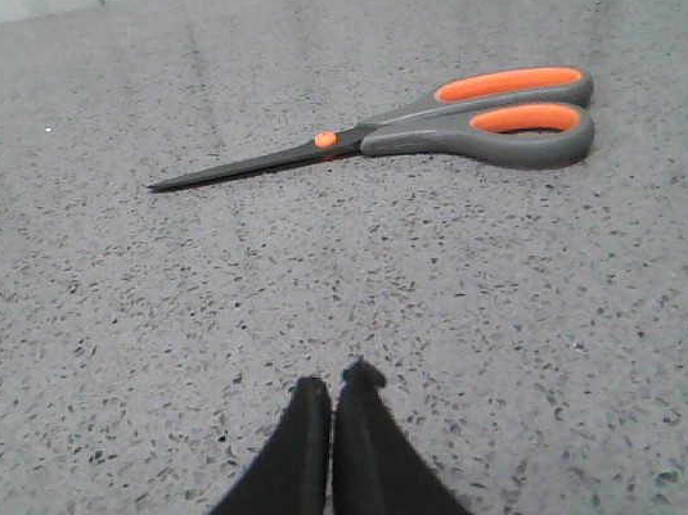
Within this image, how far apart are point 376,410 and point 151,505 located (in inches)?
3.20

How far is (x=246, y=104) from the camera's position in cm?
34.0

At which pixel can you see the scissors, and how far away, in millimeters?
(436,126), 269 millimeters

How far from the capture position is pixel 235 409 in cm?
17.2

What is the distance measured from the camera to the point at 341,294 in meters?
0.20

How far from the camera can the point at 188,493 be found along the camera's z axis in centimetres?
15.3

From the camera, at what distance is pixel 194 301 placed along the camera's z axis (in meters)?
0.21

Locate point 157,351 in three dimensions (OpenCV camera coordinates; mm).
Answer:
(-57, 29, 193)

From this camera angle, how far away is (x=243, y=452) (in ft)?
0.53

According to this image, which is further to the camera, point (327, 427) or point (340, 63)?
point (340, 63)

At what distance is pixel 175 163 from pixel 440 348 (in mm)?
171

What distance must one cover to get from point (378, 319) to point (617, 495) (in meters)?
0.08

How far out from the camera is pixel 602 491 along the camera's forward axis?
14.0 cm

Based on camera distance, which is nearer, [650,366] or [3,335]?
[650,366]

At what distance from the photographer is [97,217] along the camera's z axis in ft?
0.87

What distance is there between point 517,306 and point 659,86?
163 mm

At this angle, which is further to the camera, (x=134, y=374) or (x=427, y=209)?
(x=427, y=209)

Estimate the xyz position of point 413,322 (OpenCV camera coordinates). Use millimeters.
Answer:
(21, 19, 188)
